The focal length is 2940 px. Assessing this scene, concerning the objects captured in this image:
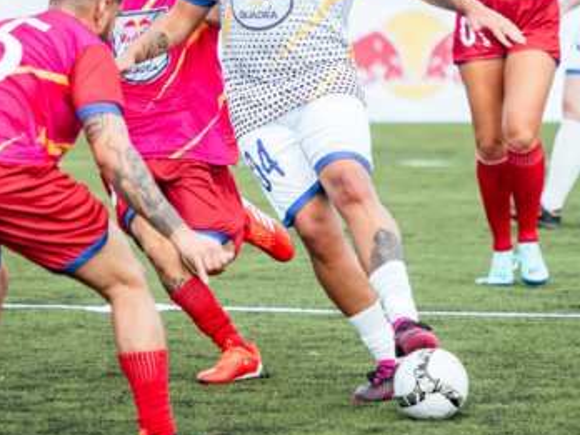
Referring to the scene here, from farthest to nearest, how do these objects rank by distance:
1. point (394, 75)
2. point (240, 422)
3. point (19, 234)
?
1. point (394, 75)
2. point (240, 422)
3. point (19, 234)

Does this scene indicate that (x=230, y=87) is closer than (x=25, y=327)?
Yes

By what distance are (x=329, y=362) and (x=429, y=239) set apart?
19.3 ft

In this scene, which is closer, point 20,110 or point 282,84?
point 20,110

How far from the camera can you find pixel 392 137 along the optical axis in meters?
28.5

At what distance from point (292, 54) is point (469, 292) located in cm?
391

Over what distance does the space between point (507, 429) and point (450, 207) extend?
1057 centimetres

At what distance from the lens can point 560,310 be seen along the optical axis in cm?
1251

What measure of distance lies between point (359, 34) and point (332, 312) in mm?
16867

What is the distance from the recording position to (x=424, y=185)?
21.5m

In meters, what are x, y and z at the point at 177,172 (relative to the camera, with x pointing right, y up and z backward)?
(-0.41, 0.16, -10.63)

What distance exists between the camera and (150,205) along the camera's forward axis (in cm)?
770

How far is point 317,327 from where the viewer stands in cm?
1223

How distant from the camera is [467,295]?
1333cm

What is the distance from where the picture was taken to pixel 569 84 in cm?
1790

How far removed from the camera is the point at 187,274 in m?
10.8

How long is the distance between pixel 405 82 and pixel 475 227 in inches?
493

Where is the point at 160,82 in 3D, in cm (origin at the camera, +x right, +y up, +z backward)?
(-47, 49, -1072)

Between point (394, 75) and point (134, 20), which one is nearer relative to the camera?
point (134, 20)

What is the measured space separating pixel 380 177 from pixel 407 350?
13.3 m

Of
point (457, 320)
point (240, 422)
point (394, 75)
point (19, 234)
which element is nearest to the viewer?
point (19, 234)

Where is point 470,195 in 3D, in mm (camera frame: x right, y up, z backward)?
(1260, 151, -20491)

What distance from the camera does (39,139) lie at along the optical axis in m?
7.80
